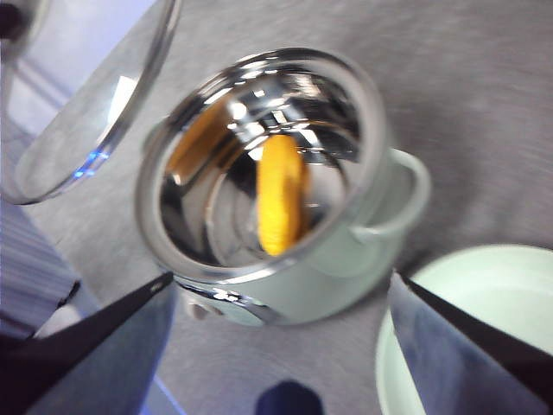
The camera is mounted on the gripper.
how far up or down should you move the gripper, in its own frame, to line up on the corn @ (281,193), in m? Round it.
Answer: 0.05 metres down.
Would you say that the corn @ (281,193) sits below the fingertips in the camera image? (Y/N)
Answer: N.
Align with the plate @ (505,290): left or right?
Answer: Right.
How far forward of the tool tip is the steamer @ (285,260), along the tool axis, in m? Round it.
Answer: 0.13 metres.
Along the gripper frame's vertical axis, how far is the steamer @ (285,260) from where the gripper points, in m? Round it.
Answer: 0.06 metres down.
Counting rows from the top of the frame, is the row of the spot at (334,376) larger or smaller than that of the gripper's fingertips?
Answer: Larger.
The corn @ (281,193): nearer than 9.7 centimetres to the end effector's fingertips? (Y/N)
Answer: N.
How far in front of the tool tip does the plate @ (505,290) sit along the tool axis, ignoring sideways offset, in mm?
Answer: 158 millimetres.
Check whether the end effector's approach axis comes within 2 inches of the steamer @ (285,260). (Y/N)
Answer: N.
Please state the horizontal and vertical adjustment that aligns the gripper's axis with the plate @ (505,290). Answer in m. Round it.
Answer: 0.18 metres right, 0.11 metres down.
